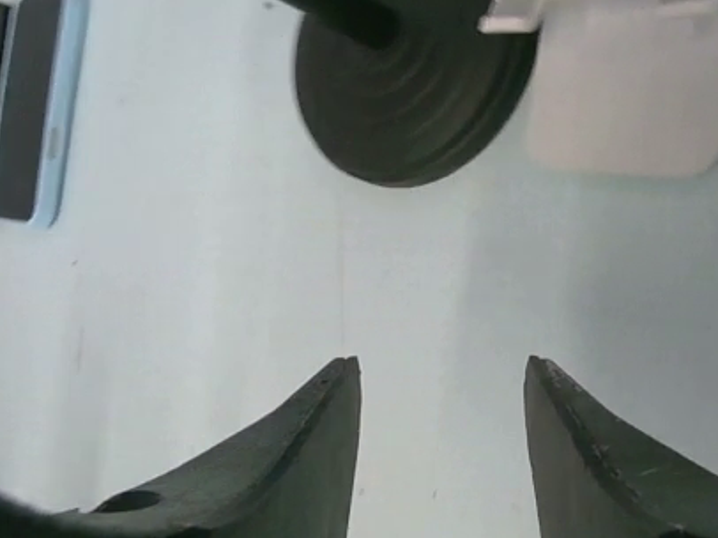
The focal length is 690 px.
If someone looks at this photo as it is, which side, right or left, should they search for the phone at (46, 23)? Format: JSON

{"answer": "left"}

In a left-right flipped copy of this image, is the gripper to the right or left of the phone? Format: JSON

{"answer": "left"}

